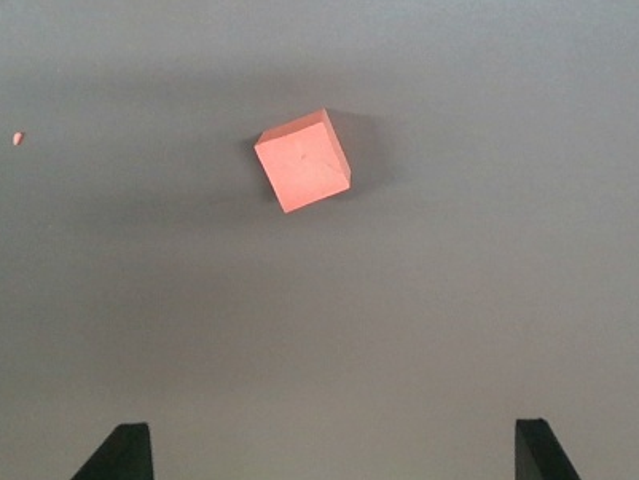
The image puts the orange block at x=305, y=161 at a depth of 50.5 cm.
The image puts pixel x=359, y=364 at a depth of 63.8 cm.
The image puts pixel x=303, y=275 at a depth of 60.7 cm.
